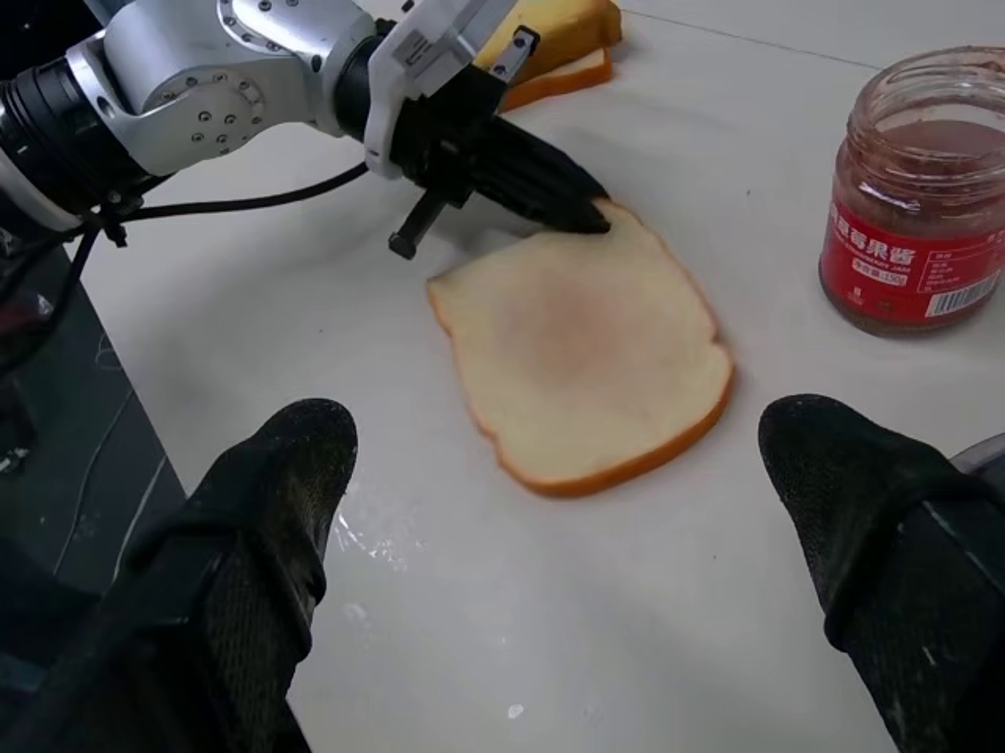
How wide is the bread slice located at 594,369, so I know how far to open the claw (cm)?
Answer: 10.3
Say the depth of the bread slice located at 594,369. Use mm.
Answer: 245
